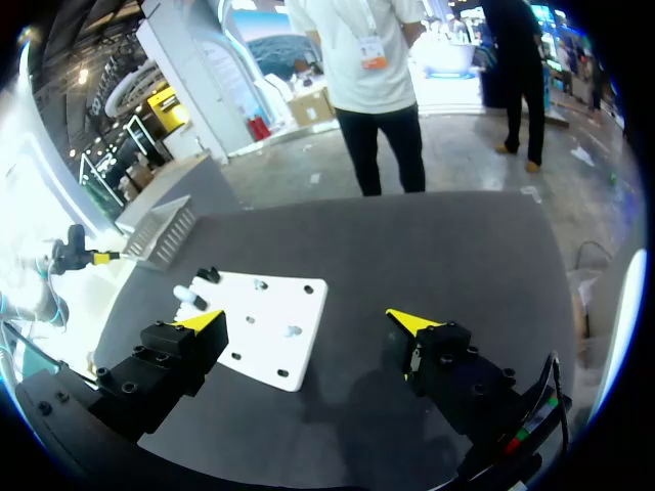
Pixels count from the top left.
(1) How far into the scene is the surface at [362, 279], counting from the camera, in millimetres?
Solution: 287 millimetres
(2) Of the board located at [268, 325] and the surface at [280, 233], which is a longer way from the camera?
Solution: The surface at [280, 233]
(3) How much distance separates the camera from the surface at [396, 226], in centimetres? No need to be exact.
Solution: 32 centimetres
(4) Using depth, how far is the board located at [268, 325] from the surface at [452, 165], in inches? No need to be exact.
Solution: 71 inches
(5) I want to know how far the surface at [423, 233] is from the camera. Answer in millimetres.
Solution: 293 millimetres
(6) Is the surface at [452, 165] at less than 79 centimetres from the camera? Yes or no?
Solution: No
